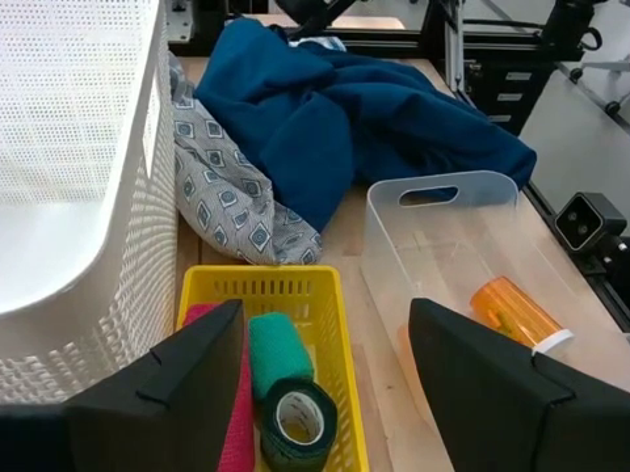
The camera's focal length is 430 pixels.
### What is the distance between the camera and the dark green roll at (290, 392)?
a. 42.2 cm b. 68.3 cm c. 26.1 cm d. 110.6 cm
c

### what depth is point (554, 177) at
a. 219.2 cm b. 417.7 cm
a

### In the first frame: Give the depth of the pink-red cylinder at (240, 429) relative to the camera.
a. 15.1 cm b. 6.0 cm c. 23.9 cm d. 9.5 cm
c

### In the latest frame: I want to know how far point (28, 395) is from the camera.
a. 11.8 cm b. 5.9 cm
a

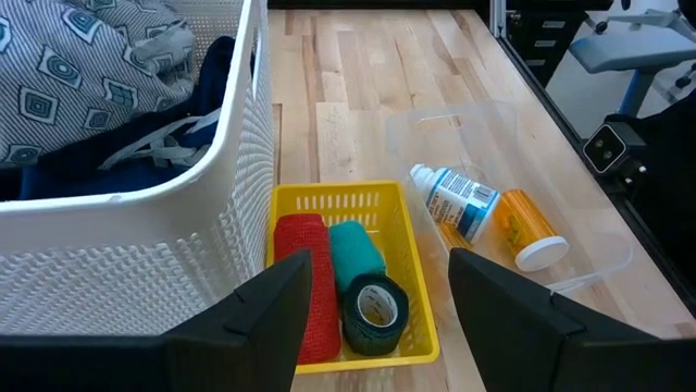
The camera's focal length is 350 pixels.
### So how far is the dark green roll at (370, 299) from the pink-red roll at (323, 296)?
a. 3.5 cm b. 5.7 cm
a

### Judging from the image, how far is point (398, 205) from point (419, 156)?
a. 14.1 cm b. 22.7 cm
a

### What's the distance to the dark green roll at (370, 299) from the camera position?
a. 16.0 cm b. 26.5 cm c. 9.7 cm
b

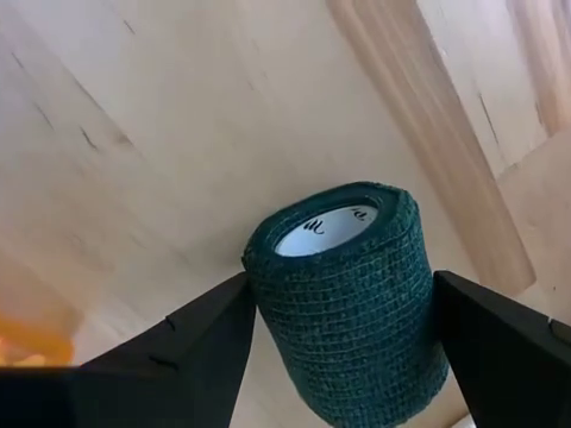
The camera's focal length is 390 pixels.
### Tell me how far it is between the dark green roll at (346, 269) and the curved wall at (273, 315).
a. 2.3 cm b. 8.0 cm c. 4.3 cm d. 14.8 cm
a

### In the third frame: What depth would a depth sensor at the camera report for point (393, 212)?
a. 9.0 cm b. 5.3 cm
a

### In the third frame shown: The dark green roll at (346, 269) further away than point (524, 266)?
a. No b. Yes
a

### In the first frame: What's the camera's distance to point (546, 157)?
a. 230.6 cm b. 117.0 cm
a

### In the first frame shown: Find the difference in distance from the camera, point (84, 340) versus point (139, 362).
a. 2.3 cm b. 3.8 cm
b

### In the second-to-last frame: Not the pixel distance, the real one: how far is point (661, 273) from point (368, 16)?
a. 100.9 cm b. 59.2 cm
b

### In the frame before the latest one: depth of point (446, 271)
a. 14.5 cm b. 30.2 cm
b

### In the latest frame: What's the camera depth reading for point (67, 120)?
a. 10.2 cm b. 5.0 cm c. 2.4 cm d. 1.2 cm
a

